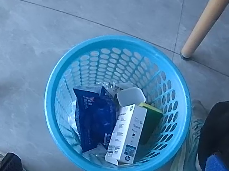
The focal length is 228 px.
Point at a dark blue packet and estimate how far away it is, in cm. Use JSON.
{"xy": [93, 117], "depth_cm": 49.6}
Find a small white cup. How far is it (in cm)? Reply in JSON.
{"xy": [129, 98], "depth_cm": 54.7}
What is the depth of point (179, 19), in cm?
79.5
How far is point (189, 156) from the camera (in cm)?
54.9
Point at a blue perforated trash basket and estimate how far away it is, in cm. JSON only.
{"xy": [73, 71], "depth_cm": 46.0}
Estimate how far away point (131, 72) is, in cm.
54.1
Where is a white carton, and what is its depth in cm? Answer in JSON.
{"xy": [127, 134], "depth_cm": 43.9}
